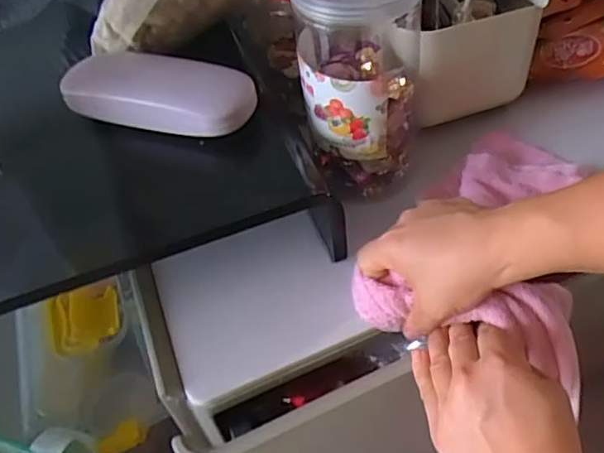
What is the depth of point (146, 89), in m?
0.455
